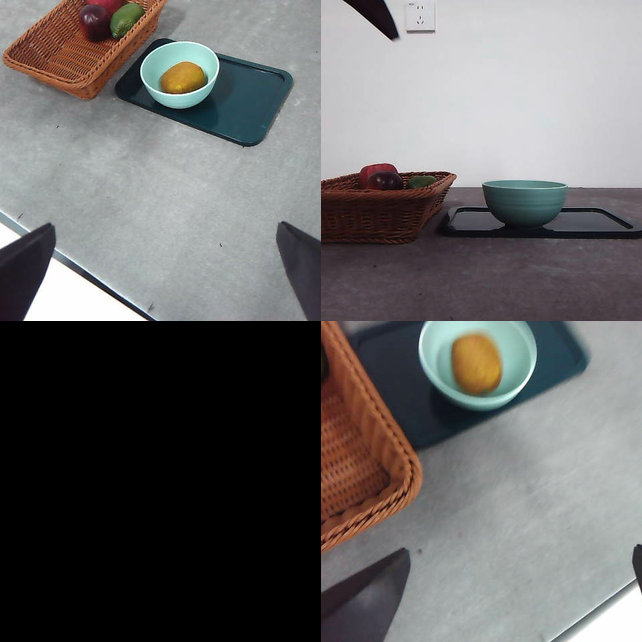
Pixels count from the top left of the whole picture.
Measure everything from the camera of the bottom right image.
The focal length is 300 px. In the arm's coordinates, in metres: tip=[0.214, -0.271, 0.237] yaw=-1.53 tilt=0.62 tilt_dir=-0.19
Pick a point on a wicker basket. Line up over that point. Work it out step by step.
Wicker basket: pixel (344, 454)
Where the gripper would land: (492, 556)
Offset right in the picture ≈ -0.156 m
Offset up in the picture ≈ 0.104 m
Picture right, in the arm's axes = (cos(yaw), sin(yaw)) = (cos(-1.53), sin(-1.53)) = (0.041, -0.999)
Picture up, in the arm's axes = (-sin(yaw), cos(yaw)) = (0.999, 0.041)
Move = offset right * picture right + offset up * picture up = -0.156 * (0.041, -0.999) + 0.104 * (0.999, 0.041) = (0.097, 0.160) m
Goal = tip + move = (0.214, -0.271) + (0.097, 0.160) = (0.311, -0.111) m
Length of the move = sqrt(0.097^2 + 0.160^2) = 0.187 m
Lined up before the move (within 0.02 m)? 0.187 >= 0.02, so no
